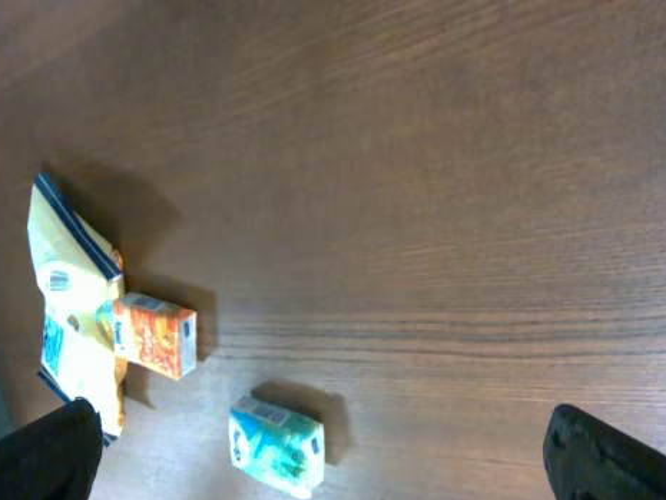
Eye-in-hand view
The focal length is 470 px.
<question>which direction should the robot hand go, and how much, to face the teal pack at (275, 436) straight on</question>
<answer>left 3.4 cm / down 18.6 cm</answer>
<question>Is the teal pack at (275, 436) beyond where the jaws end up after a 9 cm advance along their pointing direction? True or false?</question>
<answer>true</answer>
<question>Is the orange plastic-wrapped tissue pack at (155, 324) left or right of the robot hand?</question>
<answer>left</answer>
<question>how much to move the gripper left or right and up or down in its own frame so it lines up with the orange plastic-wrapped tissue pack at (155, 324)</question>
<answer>left 13.3 cm / down 13.1 cm</answer>
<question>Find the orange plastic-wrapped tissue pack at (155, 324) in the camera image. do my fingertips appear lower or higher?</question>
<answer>lower</answer>
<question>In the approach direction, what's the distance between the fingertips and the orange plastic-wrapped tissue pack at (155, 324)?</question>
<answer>24.0 cm</answer>
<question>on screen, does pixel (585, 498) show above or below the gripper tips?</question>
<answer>below</answer>
